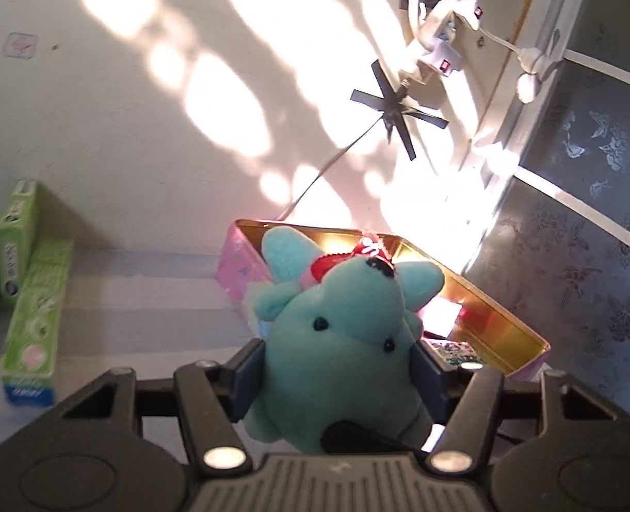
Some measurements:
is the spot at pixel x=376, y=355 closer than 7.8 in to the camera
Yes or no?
yes
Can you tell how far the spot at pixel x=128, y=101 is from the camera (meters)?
0.350 m
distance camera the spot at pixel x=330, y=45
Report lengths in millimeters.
441 mm
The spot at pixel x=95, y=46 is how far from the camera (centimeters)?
29.7 cm
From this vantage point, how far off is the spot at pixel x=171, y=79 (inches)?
14.3 in
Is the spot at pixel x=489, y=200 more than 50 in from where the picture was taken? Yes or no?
no
